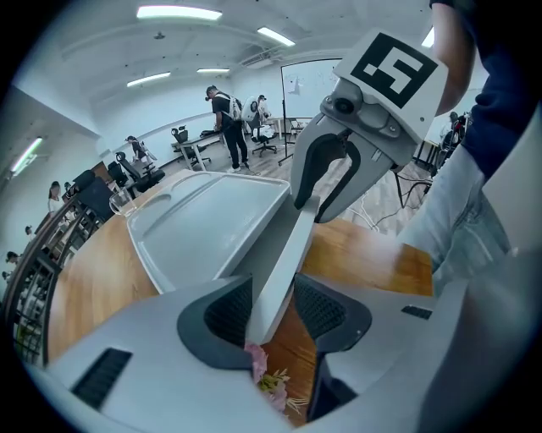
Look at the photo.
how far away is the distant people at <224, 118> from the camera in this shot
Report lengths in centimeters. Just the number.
192.2
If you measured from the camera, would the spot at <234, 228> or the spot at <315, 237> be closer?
spot at <234, 228>
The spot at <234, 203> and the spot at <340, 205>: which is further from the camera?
spot at <234, 203>
